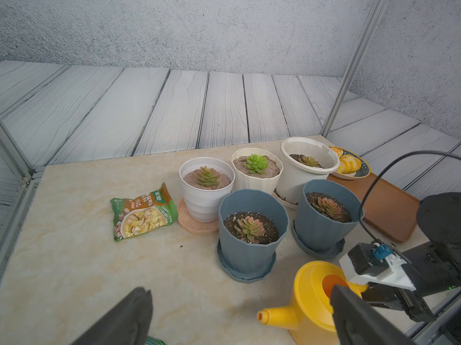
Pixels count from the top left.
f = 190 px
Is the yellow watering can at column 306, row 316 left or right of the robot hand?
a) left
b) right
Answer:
b)
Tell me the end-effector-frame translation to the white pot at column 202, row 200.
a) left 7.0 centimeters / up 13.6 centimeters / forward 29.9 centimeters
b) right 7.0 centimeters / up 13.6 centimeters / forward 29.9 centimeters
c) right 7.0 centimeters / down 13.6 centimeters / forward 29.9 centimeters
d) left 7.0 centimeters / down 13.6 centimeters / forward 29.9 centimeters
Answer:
d)
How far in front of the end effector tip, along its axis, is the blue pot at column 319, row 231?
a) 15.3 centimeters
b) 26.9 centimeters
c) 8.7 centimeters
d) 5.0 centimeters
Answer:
b)
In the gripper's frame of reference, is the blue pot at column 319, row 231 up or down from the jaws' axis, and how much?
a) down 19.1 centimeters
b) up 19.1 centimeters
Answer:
a)
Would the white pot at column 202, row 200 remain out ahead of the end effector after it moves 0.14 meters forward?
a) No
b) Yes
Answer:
b)
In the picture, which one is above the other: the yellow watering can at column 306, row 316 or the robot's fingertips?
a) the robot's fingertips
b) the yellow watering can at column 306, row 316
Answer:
a)
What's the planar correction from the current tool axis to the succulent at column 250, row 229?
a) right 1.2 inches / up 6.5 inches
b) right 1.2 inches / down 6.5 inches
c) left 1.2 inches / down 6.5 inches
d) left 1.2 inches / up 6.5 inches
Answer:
b)
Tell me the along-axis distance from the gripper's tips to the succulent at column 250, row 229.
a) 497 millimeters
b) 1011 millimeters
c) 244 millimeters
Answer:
c)
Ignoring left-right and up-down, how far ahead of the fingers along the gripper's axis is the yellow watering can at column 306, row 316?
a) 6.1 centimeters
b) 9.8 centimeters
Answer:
b)
